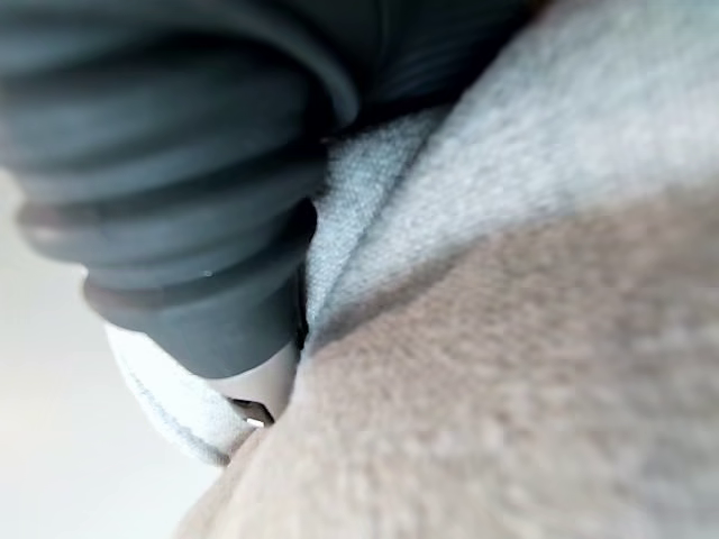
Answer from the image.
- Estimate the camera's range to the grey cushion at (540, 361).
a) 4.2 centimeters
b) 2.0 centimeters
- a) 4.2 centimeters
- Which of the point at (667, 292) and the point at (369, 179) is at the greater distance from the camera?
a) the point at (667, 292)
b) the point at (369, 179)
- b) the point at (369, 179)
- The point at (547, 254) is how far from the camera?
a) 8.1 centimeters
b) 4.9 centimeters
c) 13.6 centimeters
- b) 4.9 centimeters
